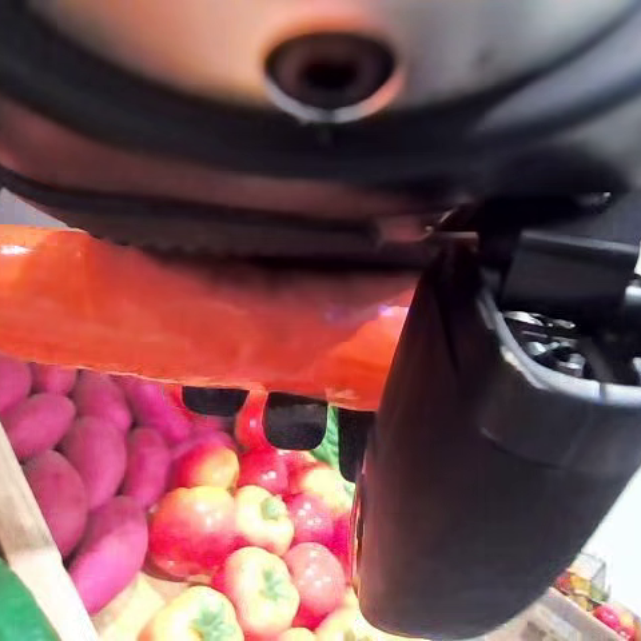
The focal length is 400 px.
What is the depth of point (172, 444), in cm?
45.3
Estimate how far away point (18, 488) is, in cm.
29.3
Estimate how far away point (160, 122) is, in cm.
4.1
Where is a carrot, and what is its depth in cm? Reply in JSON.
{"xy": [54, 297], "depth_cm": 9.0}
